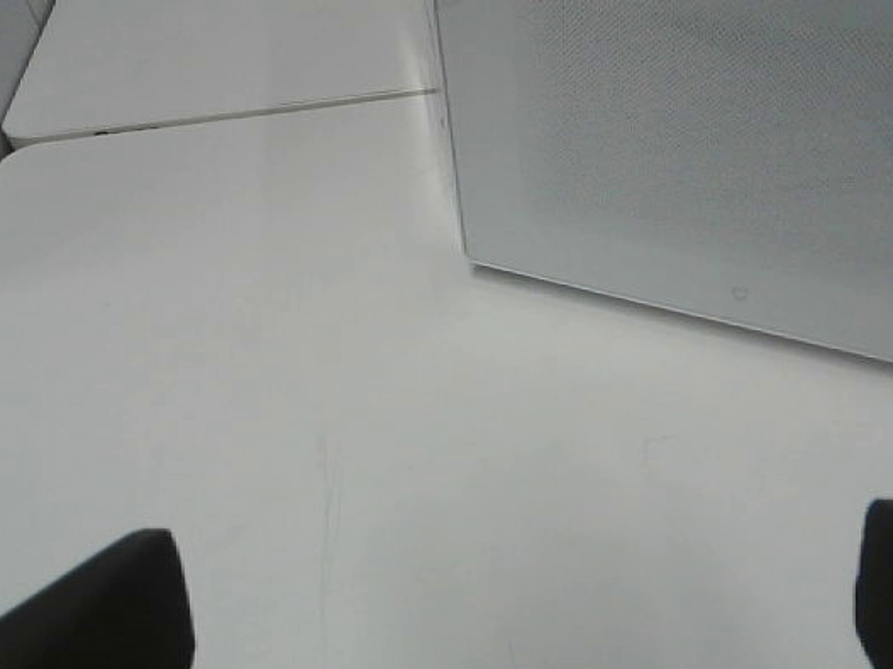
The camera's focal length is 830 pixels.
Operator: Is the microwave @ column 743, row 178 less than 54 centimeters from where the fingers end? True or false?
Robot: true
